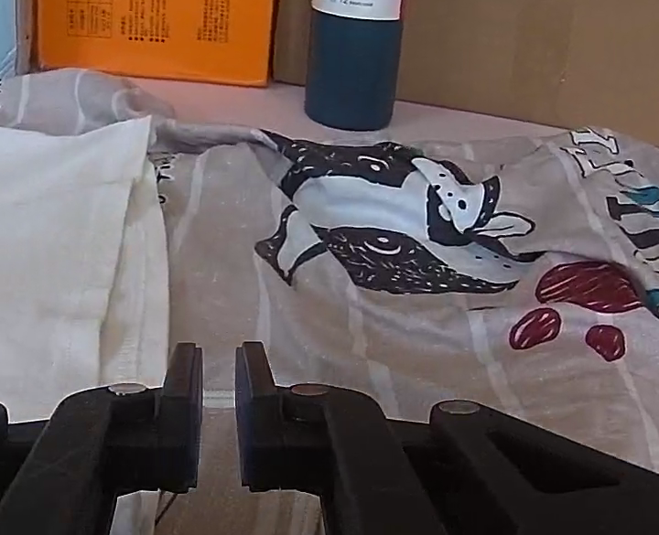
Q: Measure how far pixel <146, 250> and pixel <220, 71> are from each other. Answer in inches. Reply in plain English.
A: Roughly 11.4 inches.
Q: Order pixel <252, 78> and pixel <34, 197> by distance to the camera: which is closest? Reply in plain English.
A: pixel <34, 197>
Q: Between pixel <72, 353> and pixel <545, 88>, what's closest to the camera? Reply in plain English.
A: That would be pixel <72, 353>.
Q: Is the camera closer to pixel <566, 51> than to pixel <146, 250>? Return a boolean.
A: False
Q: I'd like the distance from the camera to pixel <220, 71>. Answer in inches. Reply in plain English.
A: About 20.6 inches.
